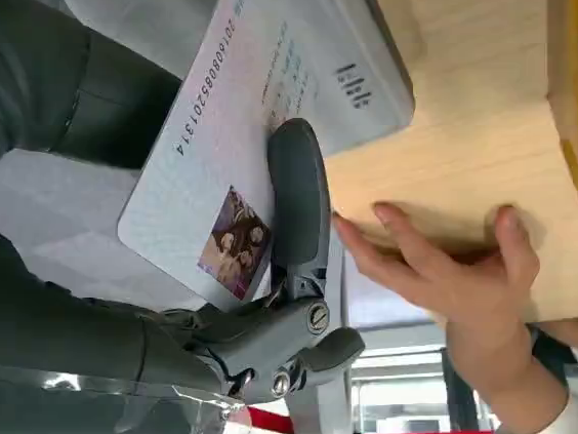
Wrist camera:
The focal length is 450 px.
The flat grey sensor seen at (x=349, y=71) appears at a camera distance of 6.6 in.
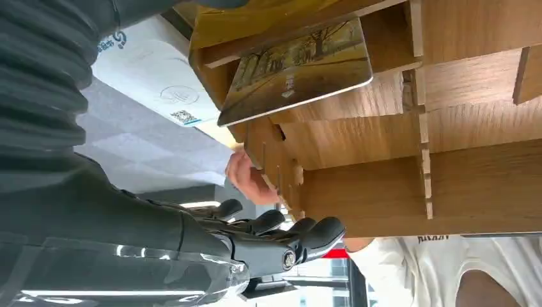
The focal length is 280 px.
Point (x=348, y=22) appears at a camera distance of 4.3 in.
